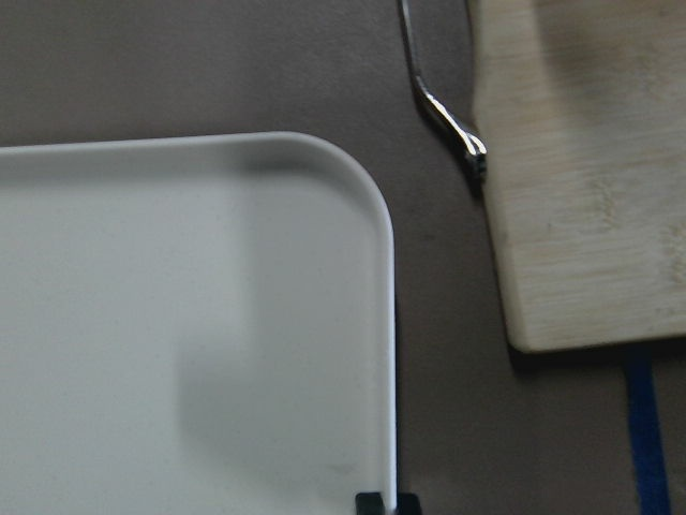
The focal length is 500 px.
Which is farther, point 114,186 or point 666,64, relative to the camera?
point 114,186

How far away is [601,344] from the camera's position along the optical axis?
5.96 inches

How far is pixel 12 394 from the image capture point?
0.179 meters

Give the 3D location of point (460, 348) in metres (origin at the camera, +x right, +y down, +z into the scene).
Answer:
(0.040, 0.032, 0.170)

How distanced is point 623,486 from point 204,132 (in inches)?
7.45

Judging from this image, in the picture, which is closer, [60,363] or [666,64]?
[666,64]

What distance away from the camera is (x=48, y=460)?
176mm

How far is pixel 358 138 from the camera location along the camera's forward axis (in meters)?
0.177

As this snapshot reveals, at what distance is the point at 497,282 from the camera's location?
16.9 centimetres

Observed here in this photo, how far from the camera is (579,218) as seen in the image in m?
0.153

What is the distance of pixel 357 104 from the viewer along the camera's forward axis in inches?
6.99

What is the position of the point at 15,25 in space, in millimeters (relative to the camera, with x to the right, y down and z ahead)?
(-128, -90, 191)

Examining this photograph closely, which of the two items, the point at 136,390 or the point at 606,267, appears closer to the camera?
the point at 606,267

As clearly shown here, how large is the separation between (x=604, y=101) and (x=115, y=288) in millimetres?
175

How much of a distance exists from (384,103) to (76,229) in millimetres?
120

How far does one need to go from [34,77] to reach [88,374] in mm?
115

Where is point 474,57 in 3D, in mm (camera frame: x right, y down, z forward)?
(45, -69, 173)

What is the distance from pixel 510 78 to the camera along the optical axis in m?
0.157

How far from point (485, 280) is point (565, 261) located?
0.027m

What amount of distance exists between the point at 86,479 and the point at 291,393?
79 millimetres

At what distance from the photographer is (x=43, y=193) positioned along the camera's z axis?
18.3 centimetres
